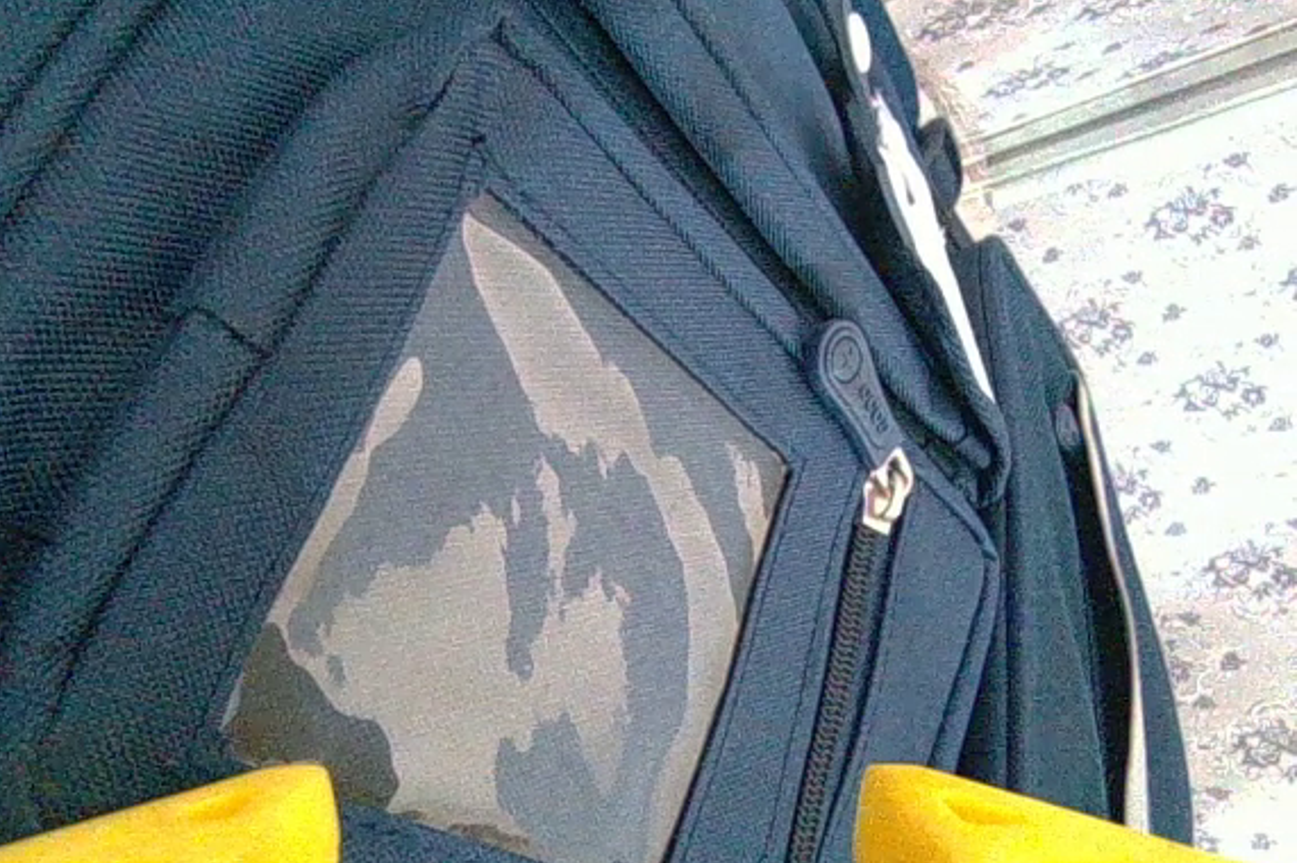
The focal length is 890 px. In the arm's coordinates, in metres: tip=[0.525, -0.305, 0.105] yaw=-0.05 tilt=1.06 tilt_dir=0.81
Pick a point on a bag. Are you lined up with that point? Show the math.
Bag: pixel (425, 364)
Going straight down, the gripper lands at: (394, 798)
Offset right in the picture ≈ -0.006 m (measured parallel to the ground, though from here the point appears right of the landing spot)
Offset up in the picture ≈ 0.056 m
Picture right, in the arm's axes = (cos(yaw), sin(yaw)) = (cos(-0.05), sin(-0.05)) = (0.999, -0.050)
Picture up, in the arm's axes = (-sin(yaw), cos(yaw)) = (0.050, 0.999)
Move = offset right × picture right + offset up × picture up = -0.006 × (0.999, -0.050) + 0.056 × (0.050, 0.999) = (-0.003, 0.056) m
Target = tip + move = (0.525, -0.305) + (-0.003, 0.056) = (0.522, -0.249) m
Length of the move = √((-0.003)² + 0.056²) = 0.056 m
Lined up (within 0.02 m)? 0.056 ≥ 0.02, so no
